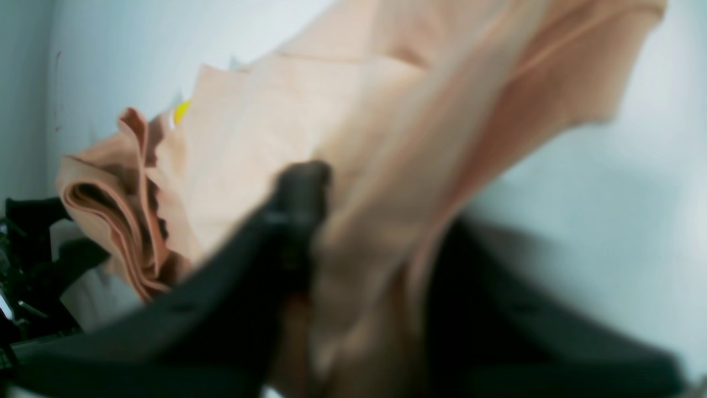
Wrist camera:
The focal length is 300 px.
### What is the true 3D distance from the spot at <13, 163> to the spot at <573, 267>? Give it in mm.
I get 988 mm.

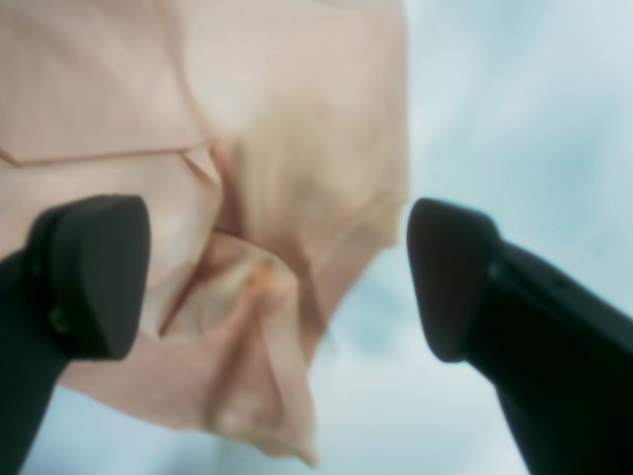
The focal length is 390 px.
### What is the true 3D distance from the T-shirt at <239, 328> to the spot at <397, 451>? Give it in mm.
I get 110 mm.

